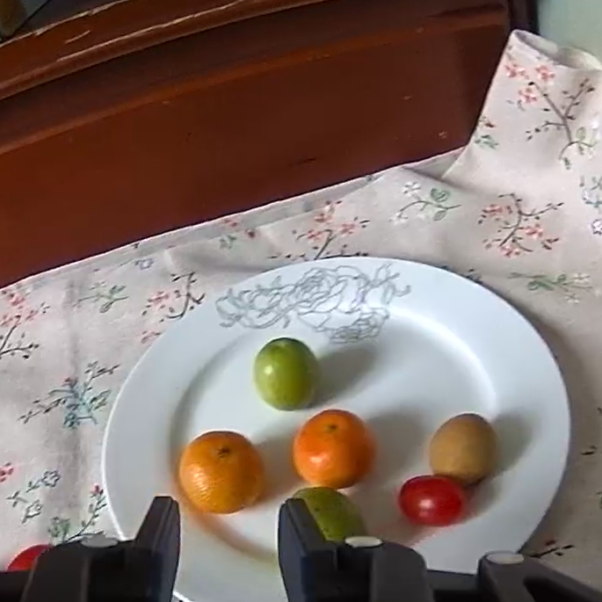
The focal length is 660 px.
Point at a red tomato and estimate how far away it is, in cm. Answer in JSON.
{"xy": [432, 500], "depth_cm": 22.9}
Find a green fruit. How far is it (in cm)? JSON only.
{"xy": [286, 366], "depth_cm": 28.2}
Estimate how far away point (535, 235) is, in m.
0.34
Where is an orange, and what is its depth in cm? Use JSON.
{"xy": [218, 473], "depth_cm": 25.5}
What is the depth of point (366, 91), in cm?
35.8
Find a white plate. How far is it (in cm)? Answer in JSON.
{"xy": [417, 345], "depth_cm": 30.5}
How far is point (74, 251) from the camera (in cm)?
41.4
